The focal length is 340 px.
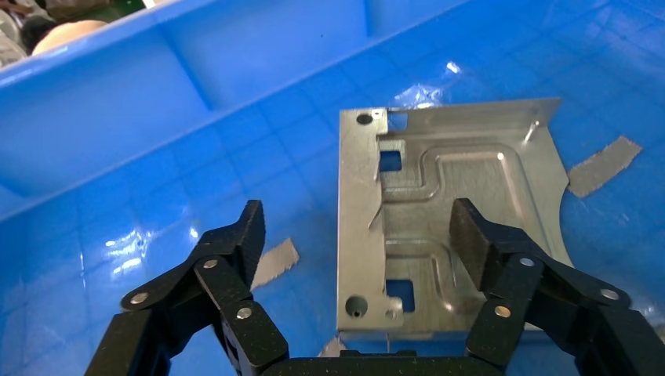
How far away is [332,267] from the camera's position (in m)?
0.217

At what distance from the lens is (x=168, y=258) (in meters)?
0.236
